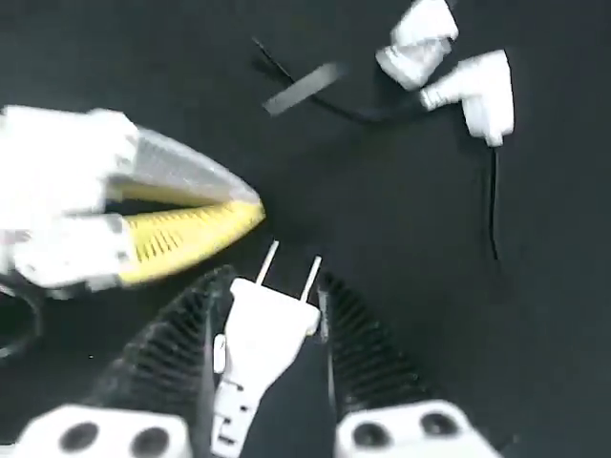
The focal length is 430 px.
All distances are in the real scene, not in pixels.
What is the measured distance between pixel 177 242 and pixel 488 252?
0.809 ft

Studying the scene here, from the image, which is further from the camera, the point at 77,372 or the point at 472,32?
the point at 472,32

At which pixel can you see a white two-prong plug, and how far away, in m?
(263, 329), 0.119 m

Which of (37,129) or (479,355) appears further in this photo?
(479,355)

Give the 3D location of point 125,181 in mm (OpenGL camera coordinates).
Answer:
(-70, 16, -173)

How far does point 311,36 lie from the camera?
11.15 inches

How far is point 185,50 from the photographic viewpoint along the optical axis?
10.45 inches

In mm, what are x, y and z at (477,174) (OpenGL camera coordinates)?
(131, 36, -322)

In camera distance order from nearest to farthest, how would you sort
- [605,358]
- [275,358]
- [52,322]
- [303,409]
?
[275,358], [52,322], [303,409], [605,358]

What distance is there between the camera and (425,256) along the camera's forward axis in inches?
12.44

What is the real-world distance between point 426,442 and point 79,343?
0.258 meters

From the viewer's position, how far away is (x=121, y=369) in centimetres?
8.6

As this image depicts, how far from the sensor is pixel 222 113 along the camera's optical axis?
27.5cm

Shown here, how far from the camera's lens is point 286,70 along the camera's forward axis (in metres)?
0.281

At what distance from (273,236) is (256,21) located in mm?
137

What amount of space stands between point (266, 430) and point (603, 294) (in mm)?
295

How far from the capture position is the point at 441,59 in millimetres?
304

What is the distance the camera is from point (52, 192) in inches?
5.94
